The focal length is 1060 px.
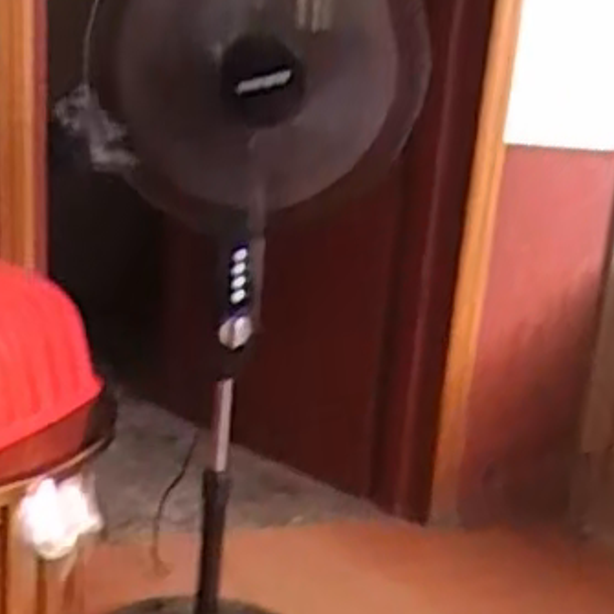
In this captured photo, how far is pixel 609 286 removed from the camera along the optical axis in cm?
232.6

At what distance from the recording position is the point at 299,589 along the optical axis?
180.4cm

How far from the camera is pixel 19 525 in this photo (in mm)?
1128

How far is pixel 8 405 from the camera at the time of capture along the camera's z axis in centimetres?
112.4

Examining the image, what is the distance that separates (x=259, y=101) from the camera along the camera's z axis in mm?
1279

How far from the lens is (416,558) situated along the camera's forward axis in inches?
78.47

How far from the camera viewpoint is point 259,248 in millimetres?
1424

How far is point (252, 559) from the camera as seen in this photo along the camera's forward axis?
183.4 cm

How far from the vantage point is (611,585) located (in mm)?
2035
